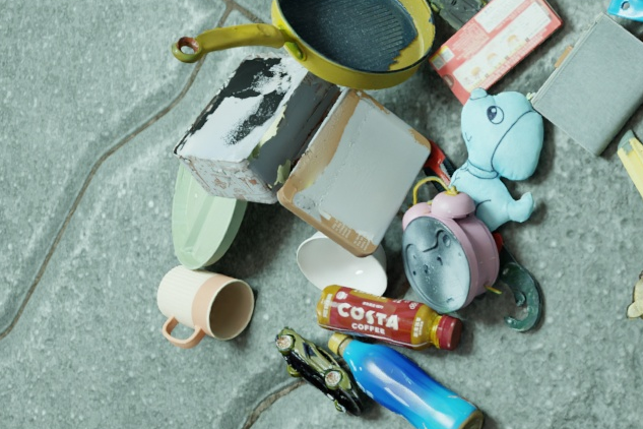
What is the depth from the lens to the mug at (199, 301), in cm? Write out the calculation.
Edges: (156, 301), (255, 301)
Actual size across the view ≈ 13.3 cm
Size in pixels = 255 − 156 = 99 px
Focal length ≈ 930 px
Distance from the camera = focal length × actual size / size in pixels = 930 × 13.3 / 99 = 124.9 cm
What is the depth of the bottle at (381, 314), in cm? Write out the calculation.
Edges: (317, 303), (461, 335)
Actual size across the view ≈ 17.9 cm
Size in pixels = √((461 − 317)² + (335 − 303)²) = 148 px
Distance from the camera = focal length × actual size / size in pixels = 930 × 17.9 / 148 = 112.5 cm
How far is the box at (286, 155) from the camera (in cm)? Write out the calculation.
Edges: (206, 106), (404, 201)
Actual size across the view ≈ 25.9 cm
Size in pixels = √((404 − 206)² + (201 − 106)²) = 220 px
Distance from the camera = focal length × actual size / size in pixels = 930 × 25.9 / 220 = 109.5 cm
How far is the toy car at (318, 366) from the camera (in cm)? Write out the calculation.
Edges: (275, 337), (369, 406)
Actual size across the view ≈ 14.7 cm
Size in pixels = √((369 − 275)² + (406 − 337)²) = 117 px
Distance from the camera = focal length × actual size / size in pixels = 930 × 14.7 / 117 = 116.8 cm
